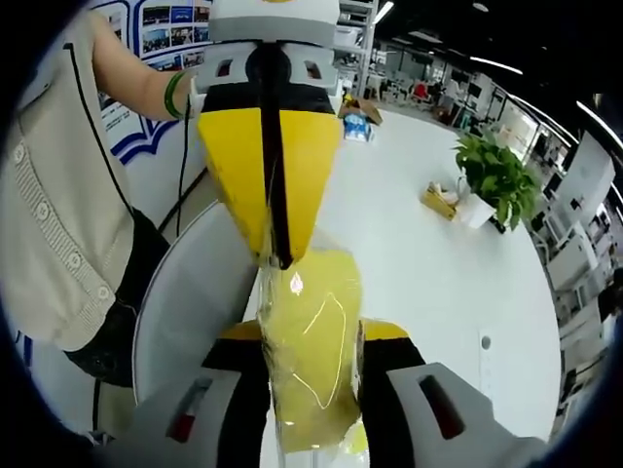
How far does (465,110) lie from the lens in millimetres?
3663

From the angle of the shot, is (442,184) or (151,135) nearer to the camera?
(442,184)

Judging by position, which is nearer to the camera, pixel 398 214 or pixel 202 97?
pixel 202 97

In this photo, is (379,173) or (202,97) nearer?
(202,97)

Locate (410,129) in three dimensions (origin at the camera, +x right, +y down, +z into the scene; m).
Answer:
(0.680, -0.709, 1.202)

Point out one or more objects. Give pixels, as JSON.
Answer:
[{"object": "yellow block", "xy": [310, 351]}]

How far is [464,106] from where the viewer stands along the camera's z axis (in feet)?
11.856

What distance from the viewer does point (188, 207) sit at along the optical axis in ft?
5.493

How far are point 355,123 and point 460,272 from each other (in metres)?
0.869

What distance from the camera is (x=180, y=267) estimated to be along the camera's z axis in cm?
29.4

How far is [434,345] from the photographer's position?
0.349 m

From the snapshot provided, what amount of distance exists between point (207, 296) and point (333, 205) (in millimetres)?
429

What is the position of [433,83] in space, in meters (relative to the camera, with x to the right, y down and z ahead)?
(3.363, -4.106, 3.894)

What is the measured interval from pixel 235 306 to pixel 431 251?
539 mm

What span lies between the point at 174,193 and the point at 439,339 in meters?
1.980

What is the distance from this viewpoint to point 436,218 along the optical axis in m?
0.615

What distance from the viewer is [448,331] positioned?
1.207 ft

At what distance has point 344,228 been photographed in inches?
21.92
